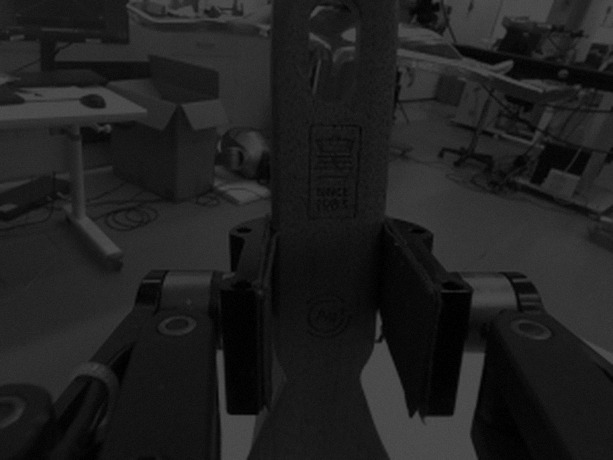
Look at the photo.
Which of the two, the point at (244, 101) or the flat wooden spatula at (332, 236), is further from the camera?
the point at (244, 101)

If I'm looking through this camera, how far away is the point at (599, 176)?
384 cm

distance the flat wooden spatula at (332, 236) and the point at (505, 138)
550 cm

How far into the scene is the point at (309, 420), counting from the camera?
9 cm

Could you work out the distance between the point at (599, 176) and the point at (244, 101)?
302 cm

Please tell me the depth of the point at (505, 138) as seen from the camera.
503 cm

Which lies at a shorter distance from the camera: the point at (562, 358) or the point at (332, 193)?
the point at (562, 358)

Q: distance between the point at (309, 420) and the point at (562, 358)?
5 cm

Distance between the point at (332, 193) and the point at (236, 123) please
328 cm

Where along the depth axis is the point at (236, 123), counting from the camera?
324 cm

